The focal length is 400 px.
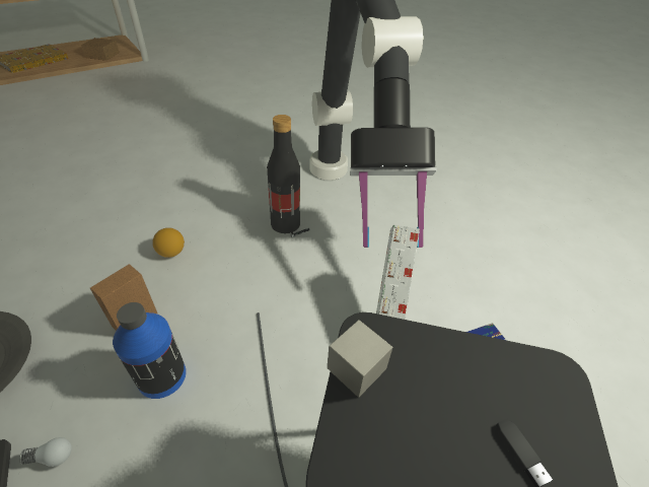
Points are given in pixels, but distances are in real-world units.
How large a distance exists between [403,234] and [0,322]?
62.4cm

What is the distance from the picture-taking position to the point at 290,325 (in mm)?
649

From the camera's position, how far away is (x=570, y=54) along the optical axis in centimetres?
163.3

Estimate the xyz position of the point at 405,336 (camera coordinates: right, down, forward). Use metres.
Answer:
(0.072, 0.083, 0.358)

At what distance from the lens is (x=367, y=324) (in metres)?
0.365

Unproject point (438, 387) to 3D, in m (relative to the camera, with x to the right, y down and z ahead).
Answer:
(0.092, 0.116, 0.325)

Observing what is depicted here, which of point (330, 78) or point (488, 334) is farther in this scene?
point (330, 78)

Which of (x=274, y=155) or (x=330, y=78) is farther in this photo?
(x=330, y=78)

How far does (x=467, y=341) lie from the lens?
0.357 meters

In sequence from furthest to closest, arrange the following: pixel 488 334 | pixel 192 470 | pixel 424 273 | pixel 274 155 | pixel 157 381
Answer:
pixel 424 273, pixel 274 155, pixel 488 334, pixel 157 381, pixel 192 470

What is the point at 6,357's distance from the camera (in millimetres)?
582

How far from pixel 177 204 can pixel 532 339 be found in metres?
0.720

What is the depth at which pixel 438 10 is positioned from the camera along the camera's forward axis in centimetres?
201.7

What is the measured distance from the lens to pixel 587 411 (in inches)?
12.41

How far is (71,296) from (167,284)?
0.154 meters

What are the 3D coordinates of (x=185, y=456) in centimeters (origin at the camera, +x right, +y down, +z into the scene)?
(-17.5, 26.7, 50.4)

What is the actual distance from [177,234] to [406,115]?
0.441m

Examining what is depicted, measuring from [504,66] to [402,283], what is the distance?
132.0cm

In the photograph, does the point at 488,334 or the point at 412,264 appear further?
the point at 488,334

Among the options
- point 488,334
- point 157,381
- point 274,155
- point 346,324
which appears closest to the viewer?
point 346,324

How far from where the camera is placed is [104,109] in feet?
3.743

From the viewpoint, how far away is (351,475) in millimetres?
276

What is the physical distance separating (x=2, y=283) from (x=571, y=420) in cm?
83.2
